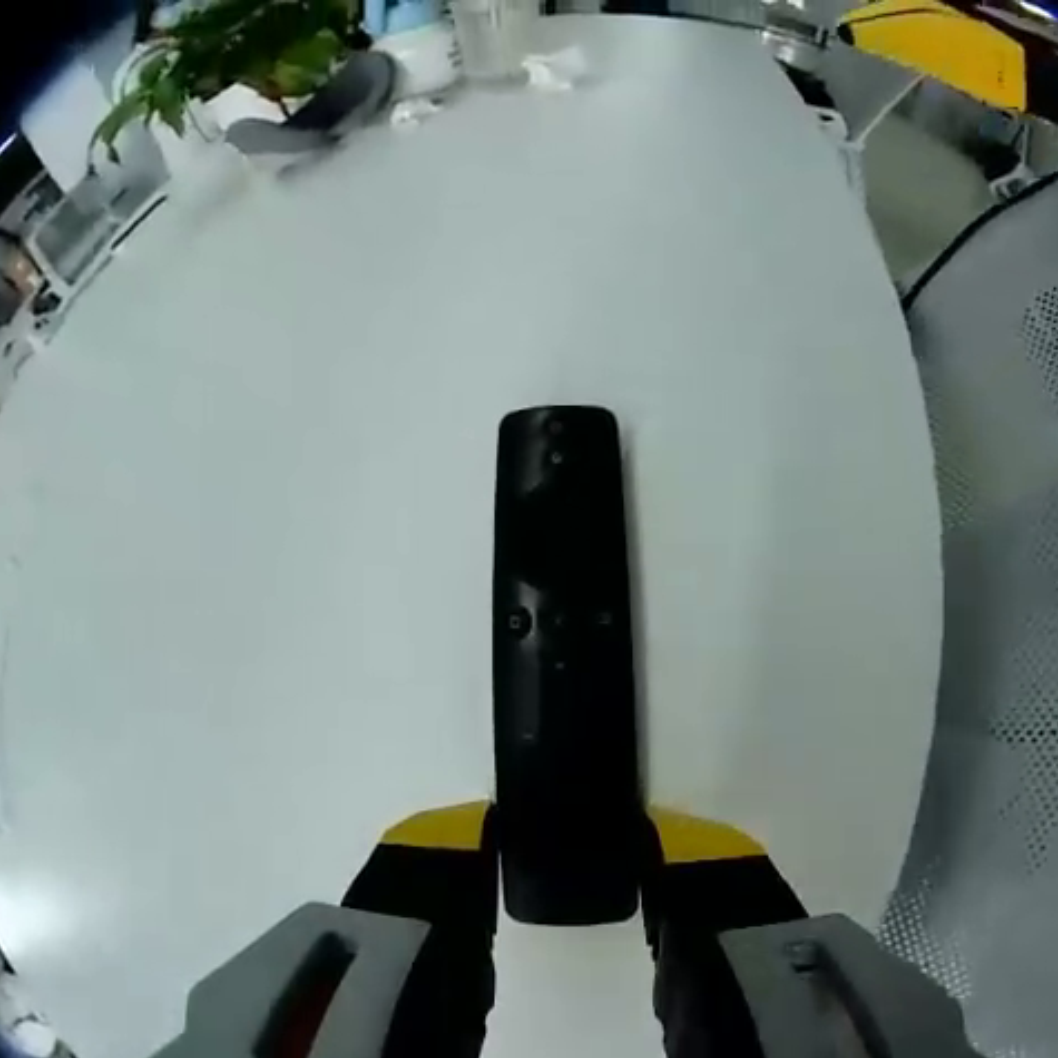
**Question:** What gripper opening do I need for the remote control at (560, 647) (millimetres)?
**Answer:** 34 millimetres

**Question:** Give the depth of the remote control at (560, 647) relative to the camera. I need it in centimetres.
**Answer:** 11.3 centimetres

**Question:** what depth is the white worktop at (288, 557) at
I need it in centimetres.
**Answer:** 14.8 centimetres

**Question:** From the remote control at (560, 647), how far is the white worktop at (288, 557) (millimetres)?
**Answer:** 110 millimetres

